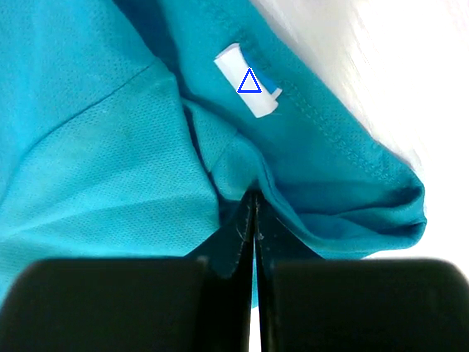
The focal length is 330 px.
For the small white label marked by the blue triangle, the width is 0.011 metres.
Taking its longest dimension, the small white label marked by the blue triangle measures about 0.028 metres.
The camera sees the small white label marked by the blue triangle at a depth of 0.115 metres.
